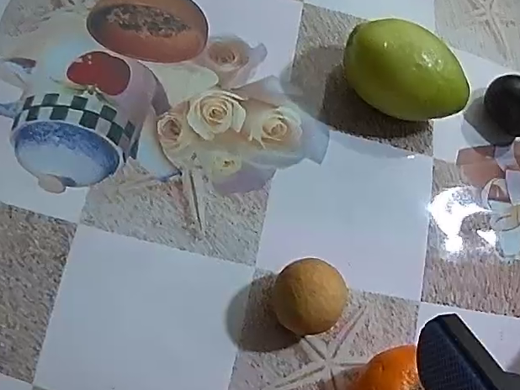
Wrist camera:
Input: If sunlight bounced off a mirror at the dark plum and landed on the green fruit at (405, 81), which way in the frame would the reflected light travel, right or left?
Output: Left
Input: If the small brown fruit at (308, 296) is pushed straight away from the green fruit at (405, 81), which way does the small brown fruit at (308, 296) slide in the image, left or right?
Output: Left
